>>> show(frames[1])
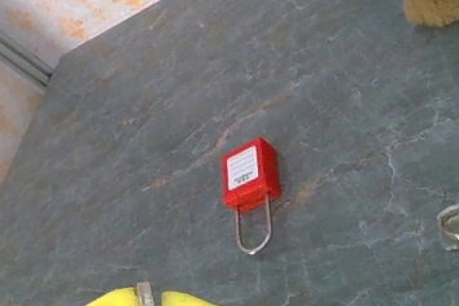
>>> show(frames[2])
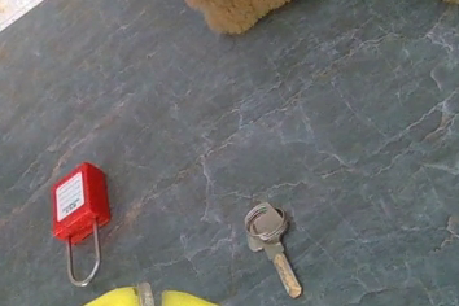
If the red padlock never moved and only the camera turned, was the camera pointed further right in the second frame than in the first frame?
yes
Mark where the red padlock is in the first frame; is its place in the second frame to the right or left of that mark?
left
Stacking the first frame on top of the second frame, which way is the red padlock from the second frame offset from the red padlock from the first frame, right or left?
left
